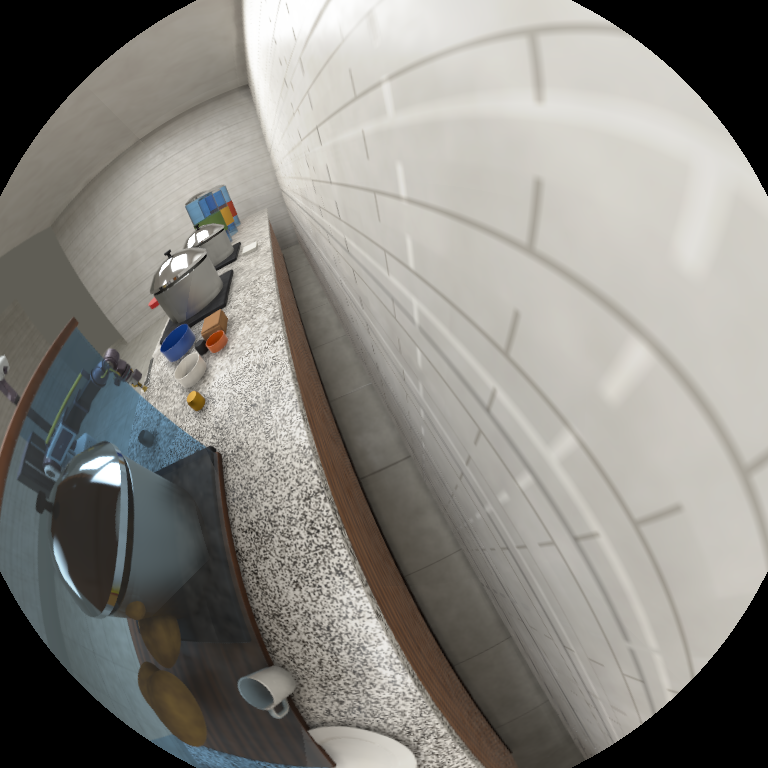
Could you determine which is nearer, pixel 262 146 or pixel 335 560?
pixel 335 560

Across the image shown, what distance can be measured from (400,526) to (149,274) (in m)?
5.29

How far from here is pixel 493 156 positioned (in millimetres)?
132

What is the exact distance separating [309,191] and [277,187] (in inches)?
135.82

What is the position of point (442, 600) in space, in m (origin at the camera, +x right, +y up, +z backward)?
(0.286, -1.059, -0.924)

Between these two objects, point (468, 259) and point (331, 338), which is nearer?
point (468, 259)

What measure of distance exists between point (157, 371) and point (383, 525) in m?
1.37

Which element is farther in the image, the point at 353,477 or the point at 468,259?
the point at 353,477

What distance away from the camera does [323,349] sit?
208.8 cm

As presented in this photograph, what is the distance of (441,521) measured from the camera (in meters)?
1.18

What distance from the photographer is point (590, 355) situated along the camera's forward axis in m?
0.15

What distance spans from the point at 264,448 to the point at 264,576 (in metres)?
0.31

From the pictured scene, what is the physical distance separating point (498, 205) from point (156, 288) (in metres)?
1.44

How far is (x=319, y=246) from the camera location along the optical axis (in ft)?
4.54

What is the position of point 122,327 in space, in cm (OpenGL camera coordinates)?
(-521.1, 112.6, -313.6)

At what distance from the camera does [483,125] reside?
0.12 metres

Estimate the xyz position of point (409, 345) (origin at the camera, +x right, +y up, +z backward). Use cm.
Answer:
(5.8, 8.8, -58.2)

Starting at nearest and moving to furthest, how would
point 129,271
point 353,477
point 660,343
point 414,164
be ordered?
point 660,343
point 414,164
point 353,477
point 129,271

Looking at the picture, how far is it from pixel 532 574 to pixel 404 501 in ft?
3.19

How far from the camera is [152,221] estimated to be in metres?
2.35

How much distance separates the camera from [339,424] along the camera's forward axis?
1633 mm

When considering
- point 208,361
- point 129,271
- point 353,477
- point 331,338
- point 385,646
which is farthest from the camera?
point 129,271

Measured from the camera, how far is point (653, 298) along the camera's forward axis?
0.265 feet
